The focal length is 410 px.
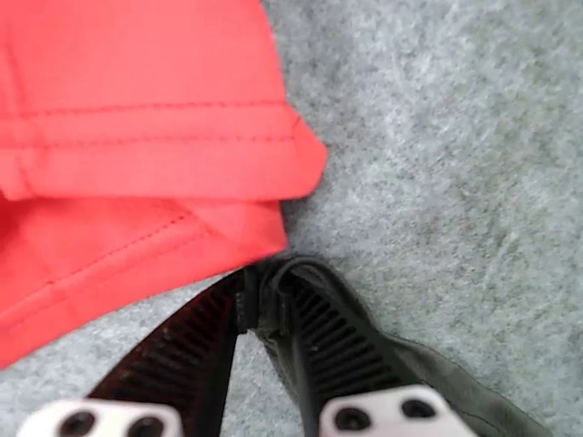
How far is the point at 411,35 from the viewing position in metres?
0.10

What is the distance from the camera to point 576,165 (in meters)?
0.12

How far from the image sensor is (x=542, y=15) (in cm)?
10.4

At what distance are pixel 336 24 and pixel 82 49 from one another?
5.9 centimetres

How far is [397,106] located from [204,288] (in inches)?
2.94

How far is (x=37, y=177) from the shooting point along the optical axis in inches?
3.05

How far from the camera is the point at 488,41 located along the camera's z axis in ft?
0.35

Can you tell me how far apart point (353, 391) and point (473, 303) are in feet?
0.22

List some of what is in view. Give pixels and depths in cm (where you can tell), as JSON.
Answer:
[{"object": "red shirt", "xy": [137, 137]}, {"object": "dark cloth", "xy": [455, 382], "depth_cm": 13.5}]

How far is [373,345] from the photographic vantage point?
92mm

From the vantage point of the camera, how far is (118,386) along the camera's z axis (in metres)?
0.08

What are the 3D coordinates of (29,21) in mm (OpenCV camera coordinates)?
(-46, -35, 76)

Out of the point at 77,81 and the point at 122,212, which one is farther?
the point at 122,212

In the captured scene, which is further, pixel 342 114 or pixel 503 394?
pixel 503 394

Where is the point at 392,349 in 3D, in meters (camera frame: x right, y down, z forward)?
(0.024, 0.030, 0.091)

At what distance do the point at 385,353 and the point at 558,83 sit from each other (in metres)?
0.09

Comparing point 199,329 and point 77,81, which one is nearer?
point 77,81

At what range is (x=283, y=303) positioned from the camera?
0.11m
